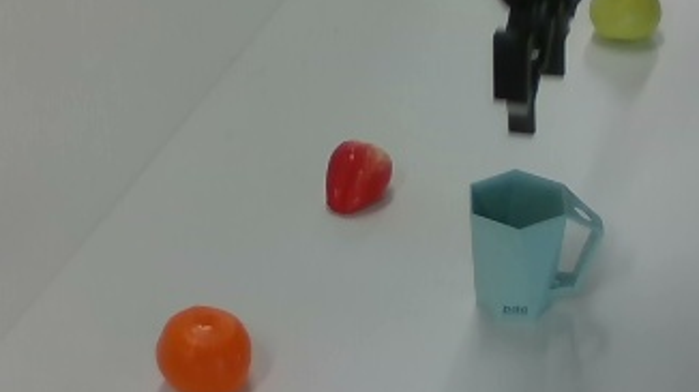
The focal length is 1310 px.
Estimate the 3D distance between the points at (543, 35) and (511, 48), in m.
0.046
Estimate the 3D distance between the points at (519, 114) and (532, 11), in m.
0.084
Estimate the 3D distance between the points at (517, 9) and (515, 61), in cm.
3.9
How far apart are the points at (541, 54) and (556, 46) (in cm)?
8.9
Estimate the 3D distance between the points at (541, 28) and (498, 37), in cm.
4.6
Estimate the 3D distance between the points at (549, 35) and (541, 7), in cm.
2.4
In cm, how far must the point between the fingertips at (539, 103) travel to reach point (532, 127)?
5.1
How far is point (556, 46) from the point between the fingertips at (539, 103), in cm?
5.3
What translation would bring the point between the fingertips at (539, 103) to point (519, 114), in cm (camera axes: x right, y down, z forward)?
-2.4, 1.3, -5.6
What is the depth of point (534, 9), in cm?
98.9
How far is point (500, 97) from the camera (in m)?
1.002
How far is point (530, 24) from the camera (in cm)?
99.2
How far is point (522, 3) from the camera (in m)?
0.987
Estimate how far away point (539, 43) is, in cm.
101.3
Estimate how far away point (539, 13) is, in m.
0.996
